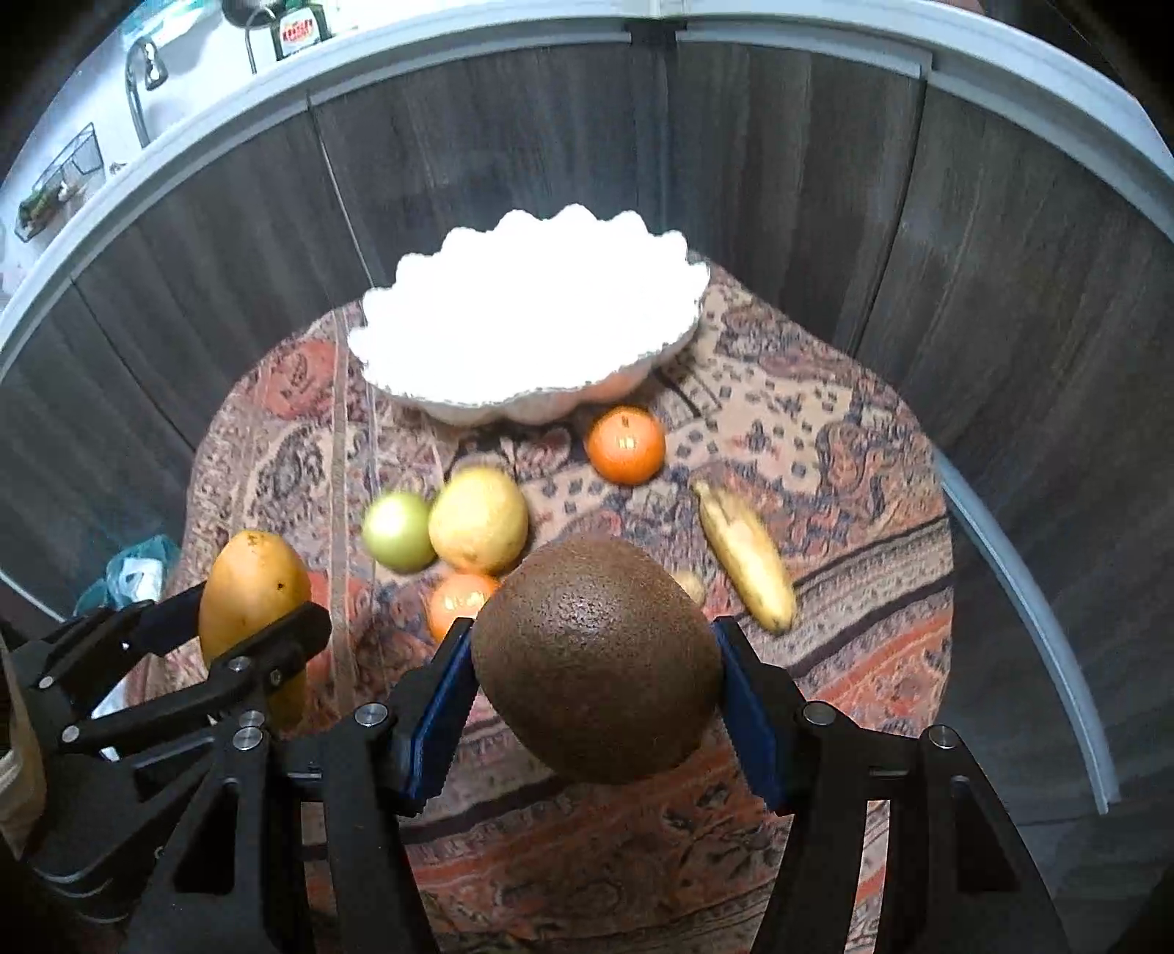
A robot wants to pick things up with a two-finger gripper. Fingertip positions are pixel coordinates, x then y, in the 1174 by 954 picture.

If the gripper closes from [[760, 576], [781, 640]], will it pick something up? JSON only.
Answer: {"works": false, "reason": "finger_hits_object"}

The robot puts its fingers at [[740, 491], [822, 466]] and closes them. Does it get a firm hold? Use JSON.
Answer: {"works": false, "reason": "misses"}

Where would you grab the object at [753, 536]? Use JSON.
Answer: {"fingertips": [[701, 568], [778, 539]]}

